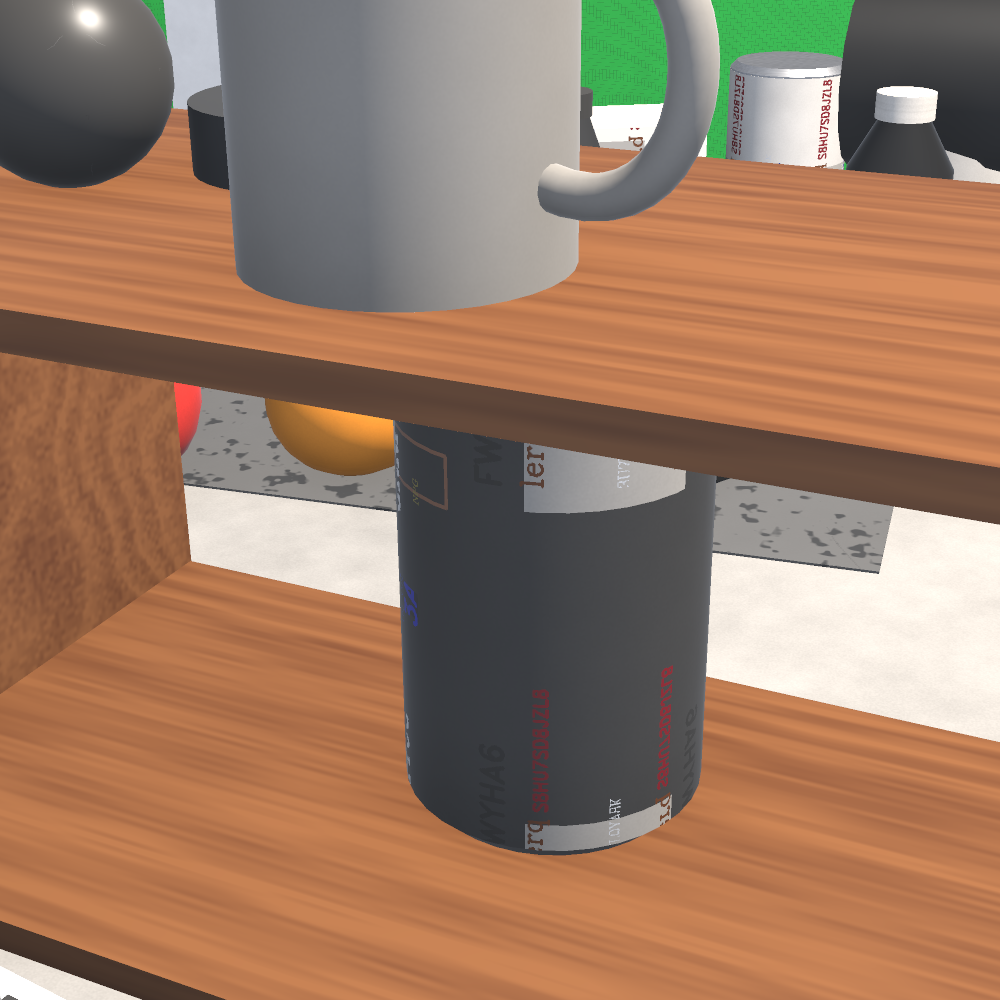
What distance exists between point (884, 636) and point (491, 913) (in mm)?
211

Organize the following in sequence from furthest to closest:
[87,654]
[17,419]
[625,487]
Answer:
1. [87,654]
2. [17,419]
3. [625,487]

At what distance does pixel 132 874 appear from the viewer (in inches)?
16.93

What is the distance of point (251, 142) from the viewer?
1.073ft

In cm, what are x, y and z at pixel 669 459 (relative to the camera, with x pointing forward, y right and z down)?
(27.8, 2.9, -0.7)

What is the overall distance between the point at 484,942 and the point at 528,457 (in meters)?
0.12

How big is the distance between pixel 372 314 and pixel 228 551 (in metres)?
0.32

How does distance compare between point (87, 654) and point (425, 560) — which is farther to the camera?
point (87, 654)

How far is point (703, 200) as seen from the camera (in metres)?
0.41

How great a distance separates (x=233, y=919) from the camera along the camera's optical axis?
41.3cm

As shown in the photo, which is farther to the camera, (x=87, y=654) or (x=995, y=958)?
(x=87, y=654)

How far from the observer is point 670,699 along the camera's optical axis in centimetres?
42.3

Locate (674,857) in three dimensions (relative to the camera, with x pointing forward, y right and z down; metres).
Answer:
(0.435, 0.047, 0.097)

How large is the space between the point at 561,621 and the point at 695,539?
42 mm

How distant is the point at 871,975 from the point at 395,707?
17.5 centimetres

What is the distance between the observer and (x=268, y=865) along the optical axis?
43.3 cm

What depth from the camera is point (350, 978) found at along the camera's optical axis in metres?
0.39

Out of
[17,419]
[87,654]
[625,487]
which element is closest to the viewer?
[625,487]

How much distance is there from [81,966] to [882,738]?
0.24m

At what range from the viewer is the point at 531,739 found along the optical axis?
414 millimetres

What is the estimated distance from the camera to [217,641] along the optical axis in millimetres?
544

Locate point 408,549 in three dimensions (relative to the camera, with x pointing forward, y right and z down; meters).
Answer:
(0.419, -0.024, 0.013)
